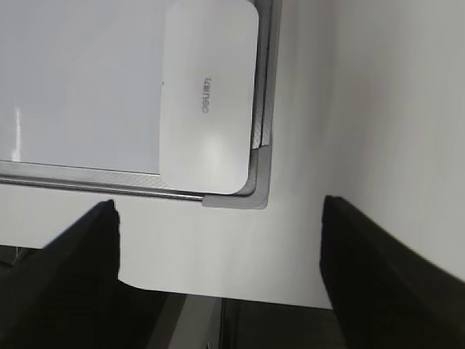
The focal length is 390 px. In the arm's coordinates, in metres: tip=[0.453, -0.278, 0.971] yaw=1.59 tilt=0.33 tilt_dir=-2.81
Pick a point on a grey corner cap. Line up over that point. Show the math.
Grey corner cap: pixel (236, 199)
Spot straight below the gripper: (236, 152)
Offset right in the image ≈ 0.000 m
Offset up in the image ≈ -0.036 m
Image right, in the arm's axes = (cos(yaw), sin(yaw)) = (cos(1.59), sin(1.59)) = (-0.019, 1.000)
Image up, in the arm's axes = (-sin(yaw), cos(yaw)) = (-1.000, -0.019)
Move = offset right × image right + offset up × image up = 0.000 × (-0.019, 1.000) + (-0.036) × (-1.000, -0.019) = (0.036, 0.001) m
Goal = tip + move = (0.453, -0.278) + (0.036, 0.001) = (0.489, -0.277) m
Length of the move = √(0.036² + 0.001²) = 0.036 m
Lined up before moving (within 0.02 m)? 0.036 ≥ 0.02, so no
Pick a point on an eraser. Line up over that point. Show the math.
Eraser: pixel (208, 89)
Spot straight below the gripper: (236, 152)
Offset right in the image ≈ -0.020 m
Offset up in the image ≈ 0.045 m
Image right, in the arm's axes = (cos(yaw), sin(yaw)) = (cos(1.59), sin(1.59)) = (-0.019, 1.000)
Image up, in the arm's axes = (-sin(yaw), cos(yaw)) = (-1.000, -0.019)
Move = offset right × image right + offset up × image up = -0.020 × (-0.019, 1.000) + 0.045 × (-1.000, -0.019) = (-0.045, -0.021) m
Goal = tip + move = (0.453, -0.278) + (-0.045, -0.021) = (0.408, -0.299) m
Length of the move = √((-0.045)² + (-0.021)²) = 0.050 m
Lined up before moving (within 0.02 m)? 0.050 ≥ 0.02, so no
